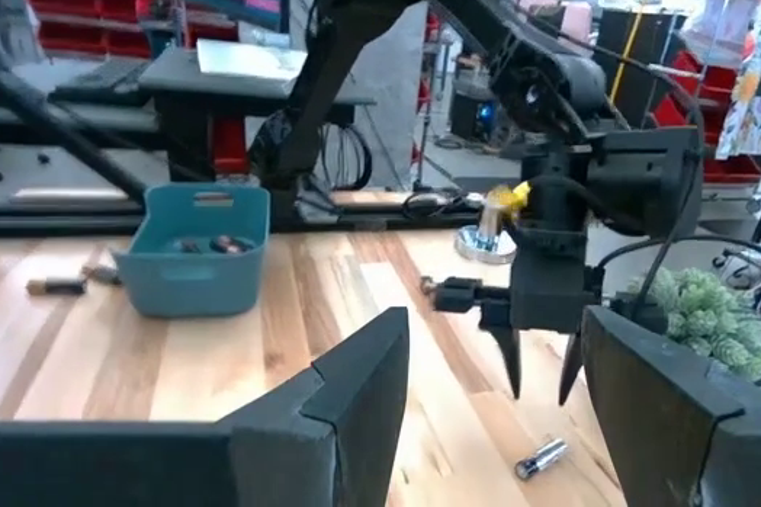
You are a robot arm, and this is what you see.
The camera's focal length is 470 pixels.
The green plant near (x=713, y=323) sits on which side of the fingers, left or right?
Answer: Right.
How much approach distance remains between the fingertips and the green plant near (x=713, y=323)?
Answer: 24.3 centimetres.
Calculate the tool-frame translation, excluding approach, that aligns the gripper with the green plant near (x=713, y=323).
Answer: Right by 20.7 centimetres, then down by 13.7 centimetres.
